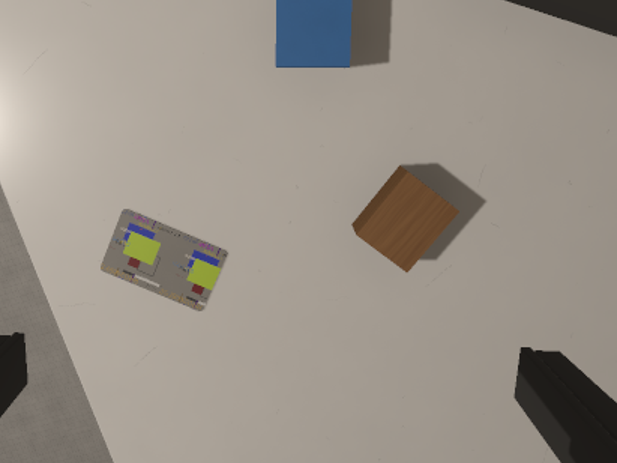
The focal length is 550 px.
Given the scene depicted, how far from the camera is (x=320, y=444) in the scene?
1.541 ft

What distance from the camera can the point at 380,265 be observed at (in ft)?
1.408

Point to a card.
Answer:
(162, 260)

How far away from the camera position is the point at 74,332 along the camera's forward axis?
43.6cm

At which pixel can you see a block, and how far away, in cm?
(314, 12), 34.5 cm

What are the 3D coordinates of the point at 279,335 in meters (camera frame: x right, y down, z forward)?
(-0.023, 0.082, 0.442)

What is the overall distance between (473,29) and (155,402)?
1.230ft

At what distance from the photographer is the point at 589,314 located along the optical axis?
44.6cm

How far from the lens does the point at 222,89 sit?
38.9cm

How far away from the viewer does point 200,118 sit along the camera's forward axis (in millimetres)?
393

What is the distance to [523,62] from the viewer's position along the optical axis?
1.285 feet

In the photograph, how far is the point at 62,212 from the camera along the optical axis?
0.409m

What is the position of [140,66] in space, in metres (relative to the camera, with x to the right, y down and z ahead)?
(-0.121, -0.118, 0.382)
